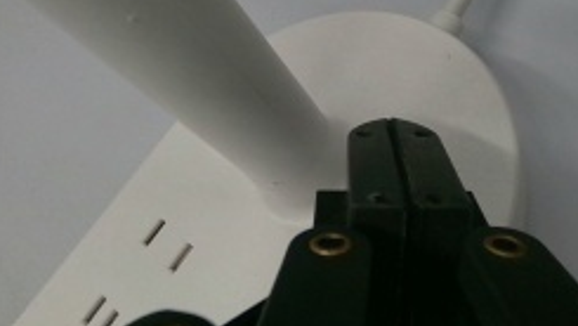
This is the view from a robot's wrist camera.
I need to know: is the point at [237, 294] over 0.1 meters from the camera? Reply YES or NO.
YES
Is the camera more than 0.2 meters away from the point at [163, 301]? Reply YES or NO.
NO
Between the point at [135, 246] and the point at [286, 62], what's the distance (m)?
Estimated: 0.065 meters.
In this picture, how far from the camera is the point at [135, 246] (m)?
Maybe 0.143 meters.
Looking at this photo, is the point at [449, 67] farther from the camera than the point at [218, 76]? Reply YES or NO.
YES
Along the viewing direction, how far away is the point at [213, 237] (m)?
0.132 meters from the camera.
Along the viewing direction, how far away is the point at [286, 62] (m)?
Depth: 0.147 meters.
